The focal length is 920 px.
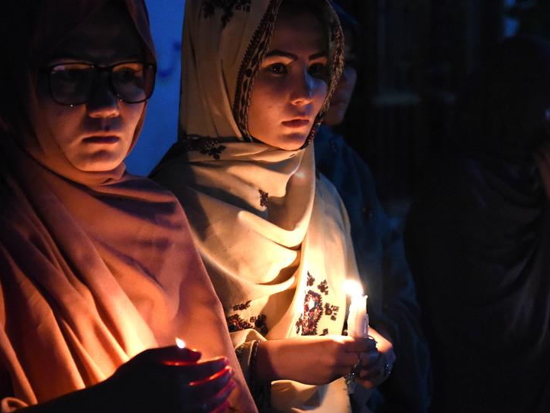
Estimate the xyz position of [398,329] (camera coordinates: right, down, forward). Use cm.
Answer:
(34, 34, 257)

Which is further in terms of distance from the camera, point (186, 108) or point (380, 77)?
point (380, 77)

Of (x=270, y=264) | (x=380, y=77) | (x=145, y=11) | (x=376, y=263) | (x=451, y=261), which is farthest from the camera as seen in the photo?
(x=380, y=77)

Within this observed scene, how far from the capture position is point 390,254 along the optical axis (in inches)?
105

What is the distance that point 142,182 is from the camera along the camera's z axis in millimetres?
1785

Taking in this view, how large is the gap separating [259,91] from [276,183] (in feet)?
0.72

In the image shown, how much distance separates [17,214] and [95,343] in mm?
252

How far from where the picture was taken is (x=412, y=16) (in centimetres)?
538

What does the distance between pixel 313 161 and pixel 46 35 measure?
0.82 m

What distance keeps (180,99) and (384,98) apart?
3.11m

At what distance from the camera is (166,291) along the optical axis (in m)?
1.71

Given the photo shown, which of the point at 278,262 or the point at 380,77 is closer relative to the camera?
the point at 278,262

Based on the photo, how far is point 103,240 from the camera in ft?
5.45

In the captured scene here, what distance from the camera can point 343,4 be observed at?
4.78 meters

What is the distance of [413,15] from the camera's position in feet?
17.7

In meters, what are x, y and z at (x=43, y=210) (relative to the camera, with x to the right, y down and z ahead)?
(-0.40, 0.01, 1.57)

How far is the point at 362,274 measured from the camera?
97.7 inches

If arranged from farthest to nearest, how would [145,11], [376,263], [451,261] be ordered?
[451,261] → [376,263] → [145,11]

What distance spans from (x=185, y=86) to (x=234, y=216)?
35 centimetres

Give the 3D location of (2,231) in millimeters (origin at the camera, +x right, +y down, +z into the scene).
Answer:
(-446, 41, 1503)

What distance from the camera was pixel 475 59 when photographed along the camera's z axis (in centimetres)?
607

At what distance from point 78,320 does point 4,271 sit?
0.14 m

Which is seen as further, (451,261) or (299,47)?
(451,261)
